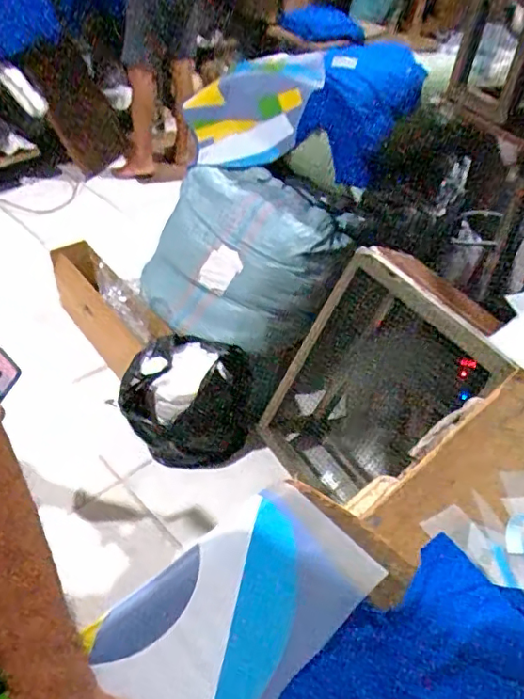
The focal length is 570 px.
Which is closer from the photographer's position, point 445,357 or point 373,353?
point 445,357

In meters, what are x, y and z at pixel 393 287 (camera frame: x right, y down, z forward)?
(0.290, -0.136, 1.258)

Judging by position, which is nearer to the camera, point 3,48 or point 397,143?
point 397,143

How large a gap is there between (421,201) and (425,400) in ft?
2.35

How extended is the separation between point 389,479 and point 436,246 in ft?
5.05

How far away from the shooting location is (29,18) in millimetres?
2367

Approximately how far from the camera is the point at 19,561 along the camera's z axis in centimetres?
36.1

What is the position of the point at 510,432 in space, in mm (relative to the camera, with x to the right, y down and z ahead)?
(303, 101, 697)

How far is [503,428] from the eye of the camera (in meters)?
0.70

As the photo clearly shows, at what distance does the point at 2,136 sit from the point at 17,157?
0.361 feet

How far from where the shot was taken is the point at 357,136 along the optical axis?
5.483ft

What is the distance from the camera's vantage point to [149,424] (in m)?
1.47

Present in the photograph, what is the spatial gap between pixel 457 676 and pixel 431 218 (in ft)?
5.32

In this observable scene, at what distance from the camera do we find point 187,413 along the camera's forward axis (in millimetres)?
1480

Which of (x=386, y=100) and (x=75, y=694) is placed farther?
(x=386, y=100)

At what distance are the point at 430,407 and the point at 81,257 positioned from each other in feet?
3.88

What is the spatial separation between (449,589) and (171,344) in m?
1.18

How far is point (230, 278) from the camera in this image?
4.992ft

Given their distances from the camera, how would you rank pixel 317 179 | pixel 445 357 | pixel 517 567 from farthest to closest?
pixel 317 179
pixel 445 357
pixel 517 567

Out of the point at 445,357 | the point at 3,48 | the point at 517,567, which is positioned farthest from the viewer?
the point at 3,48

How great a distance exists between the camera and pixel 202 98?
1.80 metres

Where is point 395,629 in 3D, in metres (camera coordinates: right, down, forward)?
(0.115, 0.241, 0.485)

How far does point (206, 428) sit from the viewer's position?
1499mm
